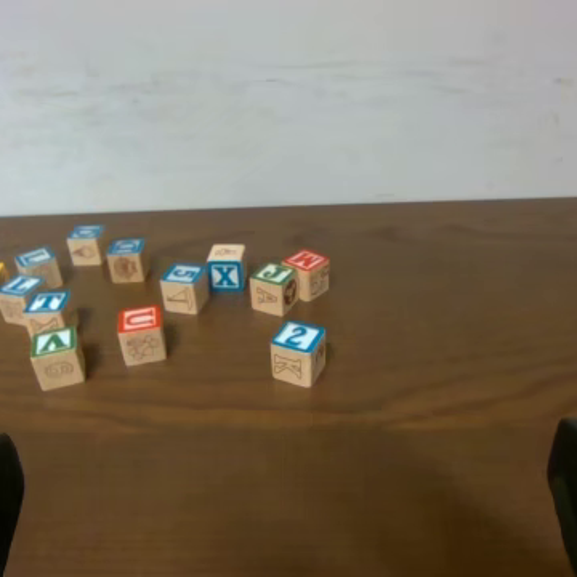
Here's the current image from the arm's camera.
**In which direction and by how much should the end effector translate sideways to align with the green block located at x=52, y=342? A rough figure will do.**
15 cm left.

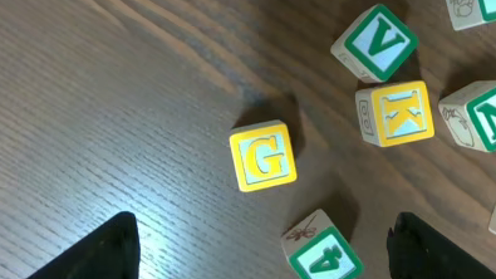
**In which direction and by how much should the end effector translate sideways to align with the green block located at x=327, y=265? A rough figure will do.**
3 cm right.

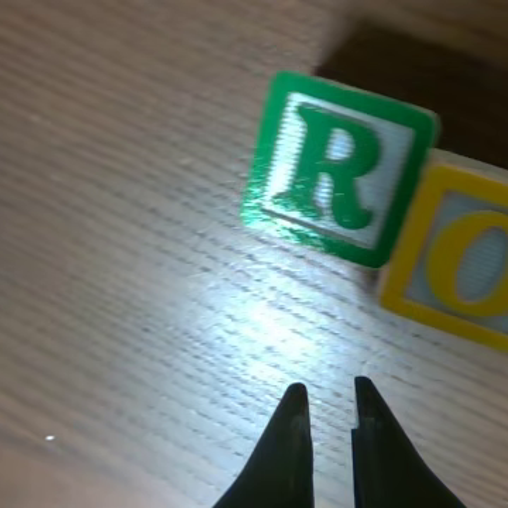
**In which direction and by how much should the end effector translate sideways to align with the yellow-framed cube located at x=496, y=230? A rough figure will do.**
3 cm right.

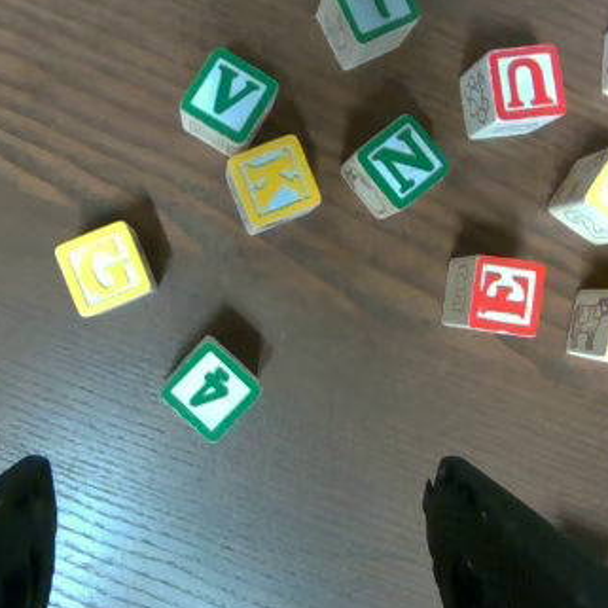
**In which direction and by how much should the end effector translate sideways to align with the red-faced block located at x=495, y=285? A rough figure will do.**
10 cm right.

